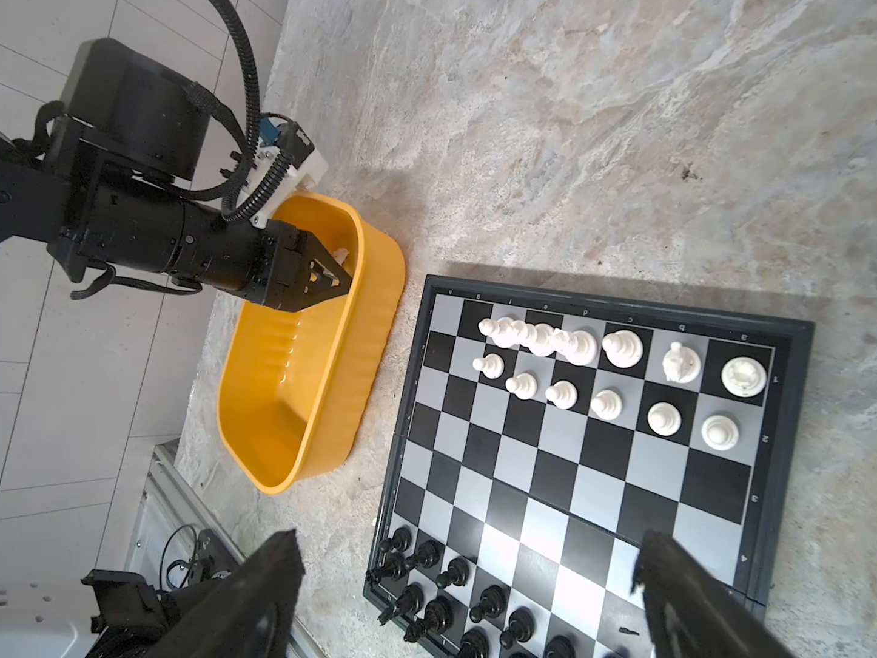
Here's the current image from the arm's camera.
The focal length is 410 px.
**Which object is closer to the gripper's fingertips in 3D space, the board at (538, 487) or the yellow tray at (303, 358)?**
the board

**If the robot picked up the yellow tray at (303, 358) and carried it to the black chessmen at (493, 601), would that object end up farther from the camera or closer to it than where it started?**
closer

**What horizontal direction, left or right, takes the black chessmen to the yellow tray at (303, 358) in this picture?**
left

